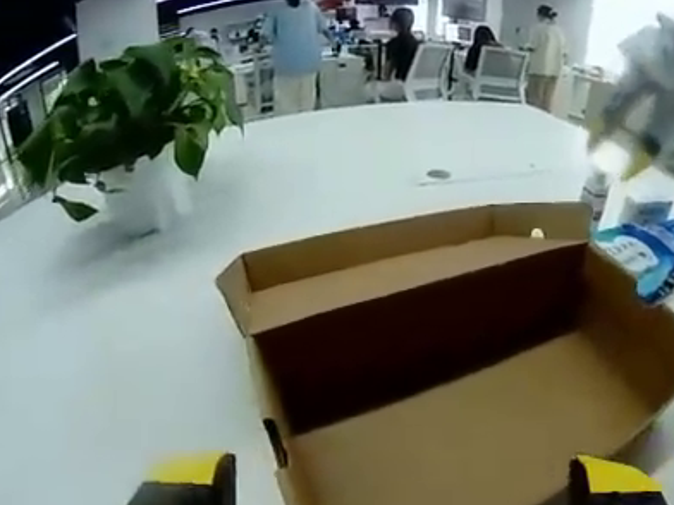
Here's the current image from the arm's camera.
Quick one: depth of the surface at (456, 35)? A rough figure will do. It's 3115 mm away.
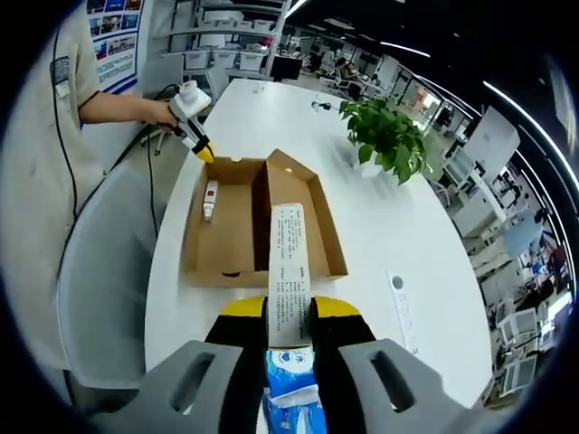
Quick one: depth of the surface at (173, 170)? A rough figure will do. It's 1477 mm away.
